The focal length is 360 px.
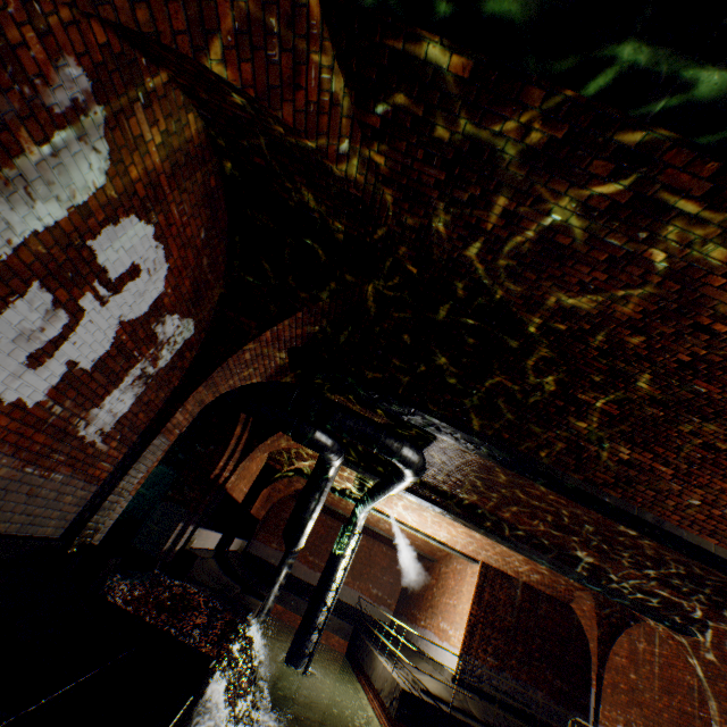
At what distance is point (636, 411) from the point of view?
4.46 metres

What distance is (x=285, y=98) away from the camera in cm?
273

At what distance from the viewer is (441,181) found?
3082 millimetres

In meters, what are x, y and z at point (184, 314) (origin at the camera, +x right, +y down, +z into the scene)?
(-2.34, -0.65, 4.76)

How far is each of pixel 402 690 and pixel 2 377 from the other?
1228cm

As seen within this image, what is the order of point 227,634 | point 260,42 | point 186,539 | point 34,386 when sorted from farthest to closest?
point 186,539 > point 227,634 > point 34,386 > point 260,42

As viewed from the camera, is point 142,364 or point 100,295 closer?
point 100,295

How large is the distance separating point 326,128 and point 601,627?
17573mm

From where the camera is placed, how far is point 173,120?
327 cm

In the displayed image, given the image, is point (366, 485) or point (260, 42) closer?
point (260, 42)

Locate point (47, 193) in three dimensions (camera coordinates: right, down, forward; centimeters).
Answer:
(-223, -120, 256)

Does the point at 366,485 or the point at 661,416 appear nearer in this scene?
the point at 661,416

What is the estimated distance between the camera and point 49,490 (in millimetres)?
3887

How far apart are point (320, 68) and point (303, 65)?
121mm

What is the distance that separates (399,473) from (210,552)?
25.5ft

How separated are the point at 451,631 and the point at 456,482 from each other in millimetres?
8773

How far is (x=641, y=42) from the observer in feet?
5.74

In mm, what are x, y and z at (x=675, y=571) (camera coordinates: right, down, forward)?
(6869, 4592, 8008)

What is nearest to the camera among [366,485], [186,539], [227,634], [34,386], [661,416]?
[34,386]

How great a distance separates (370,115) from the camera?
111 inches

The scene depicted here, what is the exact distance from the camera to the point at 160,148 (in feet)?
10.7

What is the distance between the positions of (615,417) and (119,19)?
19.4 ft

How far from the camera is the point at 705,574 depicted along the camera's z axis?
7312mm
